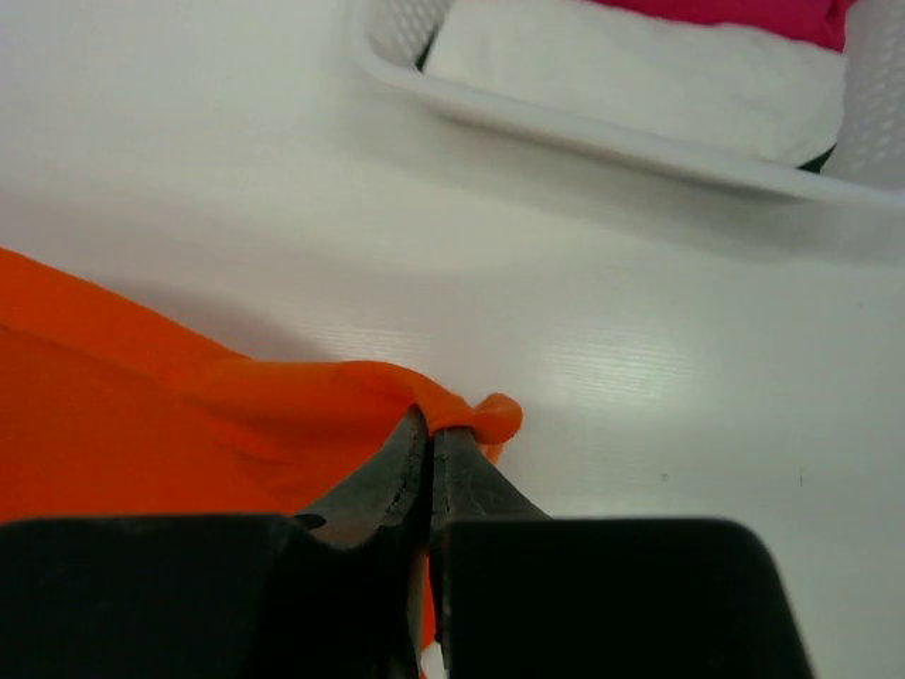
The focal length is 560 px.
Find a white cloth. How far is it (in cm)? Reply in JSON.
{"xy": [730, 88], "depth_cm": 36.8}
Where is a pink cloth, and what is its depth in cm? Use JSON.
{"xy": [815, 21], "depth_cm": 39.2}
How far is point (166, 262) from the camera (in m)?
0.438
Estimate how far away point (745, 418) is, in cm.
39.4
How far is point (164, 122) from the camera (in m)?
0.455
